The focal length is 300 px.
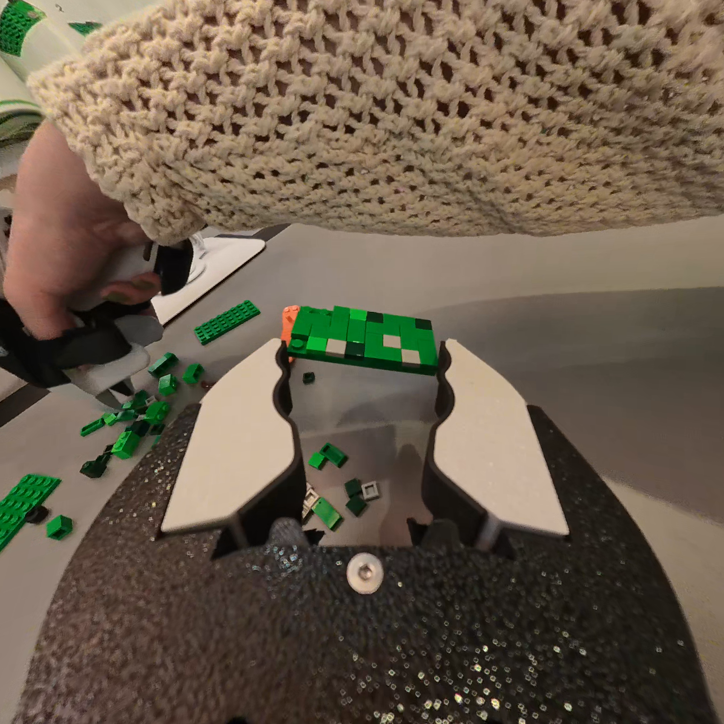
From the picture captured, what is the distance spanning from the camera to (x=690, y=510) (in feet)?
0.427

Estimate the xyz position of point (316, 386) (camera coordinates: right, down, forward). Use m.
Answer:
(-0.034, 0.018, 0.226)

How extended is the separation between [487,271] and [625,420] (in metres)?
0.169

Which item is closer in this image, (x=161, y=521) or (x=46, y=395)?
(x=161, y=521)

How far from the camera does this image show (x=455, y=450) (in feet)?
0.248

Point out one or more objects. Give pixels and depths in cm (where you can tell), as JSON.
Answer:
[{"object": "green tiled plate", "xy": [364, 339], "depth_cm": 13.4}, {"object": "orange brick separator", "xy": [289, 321]}, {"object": "long green plate", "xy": [227, 322], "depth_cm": 30.8}, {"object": "cream knitted sleeve", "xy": [391, 117], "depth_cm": 11.3}]

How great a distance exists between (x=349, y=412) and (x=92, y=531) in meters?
0.151

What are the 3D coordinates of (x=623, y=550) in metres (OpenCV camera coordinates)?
(0.049, 0.035, 0.056)

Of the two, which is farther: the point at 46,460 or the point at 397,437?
the point at 46,460

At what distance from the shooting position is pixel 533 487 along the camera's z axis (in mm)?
67

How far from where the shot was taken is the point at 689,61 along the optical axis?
3.61 inches

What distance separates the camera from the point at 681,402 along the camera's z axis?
162mm

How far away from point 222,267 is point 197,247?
91 millimetres

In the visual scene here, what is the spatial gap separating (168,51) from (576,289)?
10.99 inches

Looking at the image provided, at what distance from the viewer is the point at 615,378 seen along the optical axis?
0.180 metres

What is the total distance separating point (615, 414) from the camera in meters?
0.166

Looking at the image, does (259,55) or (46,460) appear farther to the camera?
(46,460)

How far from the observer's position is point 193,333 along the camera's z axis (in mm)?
313
